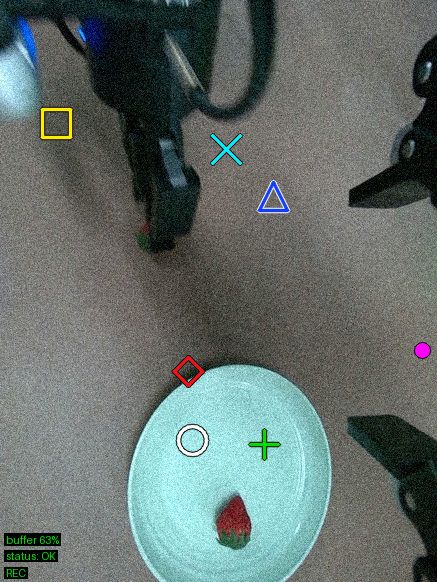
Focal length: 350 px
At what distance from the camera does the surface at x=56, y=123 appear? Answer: Roughly 35.5 cm from the viewpoint.
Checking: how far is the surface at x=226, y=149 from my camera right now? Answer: 41.5 cm, roughly.
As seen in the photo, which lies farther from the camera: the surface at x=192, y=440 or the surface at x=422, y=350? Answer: Probably the surface at x=422, y=350.
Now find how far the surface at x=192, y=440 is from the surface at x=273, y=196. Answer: I get 28.4 cm.
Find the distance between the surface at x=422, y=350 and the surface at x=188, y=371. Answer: About 30.7 cm.
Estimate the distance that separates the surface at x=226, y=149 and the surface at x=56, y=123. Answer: Around 18.3 cm, point to point.
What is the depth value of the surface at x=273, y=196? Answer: Roughly 42.3 cm.
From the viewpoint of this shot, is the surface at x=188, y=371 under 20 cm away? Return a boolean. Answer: false
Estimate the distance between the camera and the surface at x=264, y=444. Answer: Roughly 35.1 cm.
